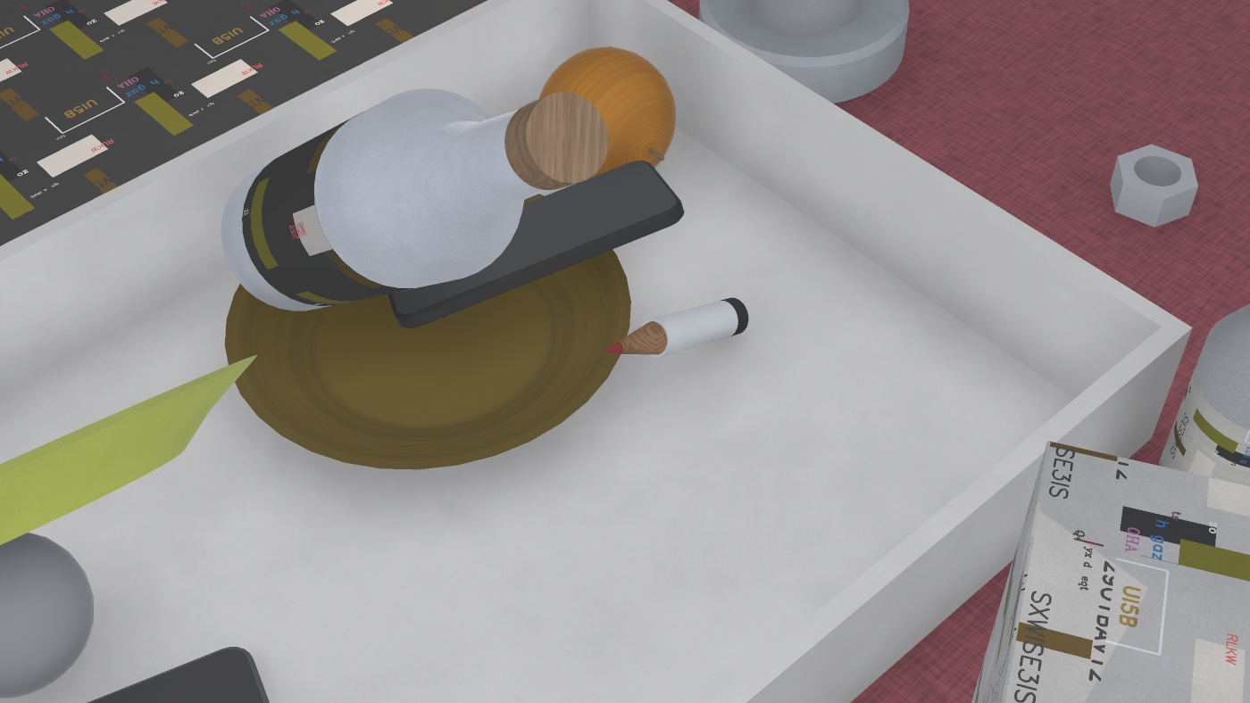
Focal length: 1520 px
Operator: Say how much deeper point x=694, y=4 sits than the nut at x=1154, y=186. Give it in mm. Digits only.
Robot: 154
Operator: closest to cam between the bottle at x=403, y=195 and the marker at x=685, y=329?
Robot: bottle
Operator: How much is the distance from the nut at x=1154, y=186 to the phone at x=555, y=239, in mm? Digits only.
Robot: 318
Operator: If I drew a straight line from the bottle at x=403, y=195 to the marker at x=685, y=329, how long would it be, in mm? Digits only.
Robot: 193
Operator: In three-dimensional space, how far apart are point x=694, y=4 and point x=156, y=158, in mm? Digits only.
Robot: 1052
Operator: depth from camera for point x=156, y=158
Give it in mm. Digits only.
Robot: 1814
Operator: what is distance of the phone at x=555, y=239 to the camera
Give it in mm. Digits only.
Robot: 736
